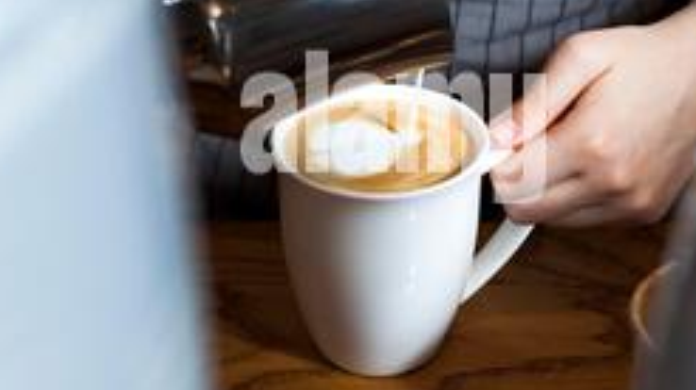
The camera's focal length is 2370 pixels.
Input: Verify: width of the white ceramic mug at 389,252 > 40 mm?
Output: yes
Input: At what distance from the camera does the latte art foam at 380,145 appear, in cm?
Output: It's 96.7 cm away.
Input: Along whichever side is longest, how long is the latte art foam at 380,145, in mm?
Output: Roughly 72 mm.
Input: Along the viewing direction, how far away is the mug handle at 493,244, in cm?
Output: It's 101.9 cm away.
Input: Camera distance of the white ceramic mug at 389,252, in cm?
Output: Close to 95.5 cm.
